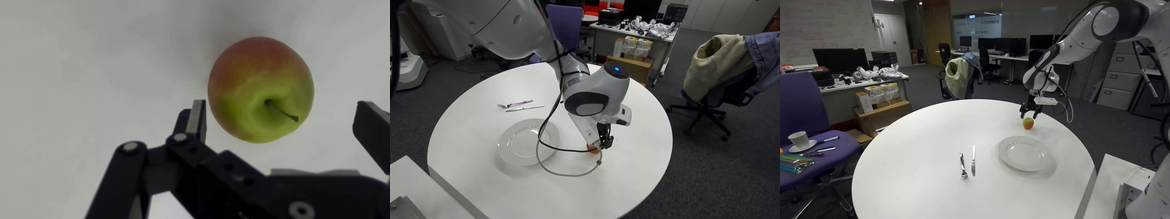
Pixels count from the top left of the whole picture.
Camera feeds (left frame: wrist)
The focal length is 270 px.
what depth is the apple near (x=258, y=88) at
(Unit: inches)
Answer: The depth is 5.8 inches.
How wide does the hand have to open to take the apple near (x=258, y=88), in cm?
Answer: I'd say 6.3 centimeters.
